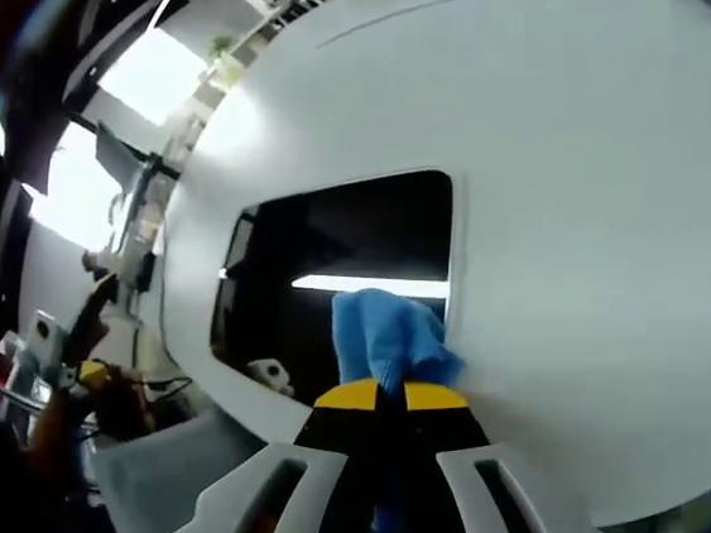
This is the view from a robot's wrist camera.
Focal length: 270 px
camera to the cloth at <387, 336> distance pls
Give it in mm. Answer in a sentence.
The camera sees the cloth at <387, 336> at a depth of 107 mm.
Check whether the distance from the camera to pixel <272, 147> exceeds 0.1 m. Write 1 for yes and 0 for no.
1
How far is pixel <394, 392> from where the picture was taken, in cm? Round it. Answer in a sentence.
Relative to the camera, pixel <394, 392> sits at a depth of 10 cm.
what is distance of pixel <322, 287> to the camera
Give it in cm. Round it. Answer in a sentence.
Pixel <322, 287> lies at roughly 17 cm from the camera.
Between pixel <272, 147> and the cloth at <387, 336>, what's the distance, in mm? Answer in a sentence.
The 3D distance between pixel <272, 147> and the cloth at <387, 336> comes to 285 mm.
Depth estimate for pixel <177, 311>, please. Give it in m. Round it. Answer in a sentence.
From the lens, pixel <177, 311> is about 0.33 m away.
